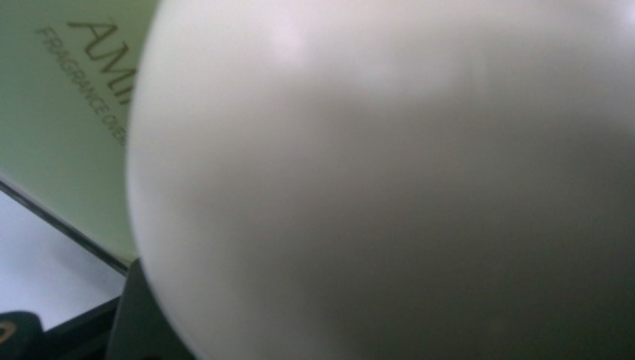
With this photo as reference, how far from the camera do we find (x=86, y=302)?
0.648 ft

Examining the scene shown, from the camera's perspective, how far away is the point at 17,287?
0.669ft

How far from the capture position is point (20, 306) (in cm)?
19.7

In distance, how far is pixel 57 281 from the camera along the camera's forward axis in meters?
0.21

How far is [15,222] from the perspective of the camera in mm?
230

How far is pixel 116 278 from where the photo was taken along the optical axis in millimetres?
206

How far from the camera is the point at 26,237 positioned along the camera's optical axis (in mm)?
223

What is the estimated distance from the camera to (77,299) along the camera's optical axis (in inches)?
7.83

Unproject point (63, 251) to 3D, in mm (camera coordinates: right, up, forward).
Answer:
(-170, -47, 217)

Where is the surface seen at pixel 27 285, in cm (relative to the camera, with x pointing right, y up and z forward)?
(-18.2, -6.6, 20.4)

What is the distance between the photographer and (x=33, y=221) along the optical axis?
230 millimetres

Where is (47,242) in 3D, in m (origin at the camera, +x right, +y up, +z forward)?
(-0.184, -0.042, 0.221)
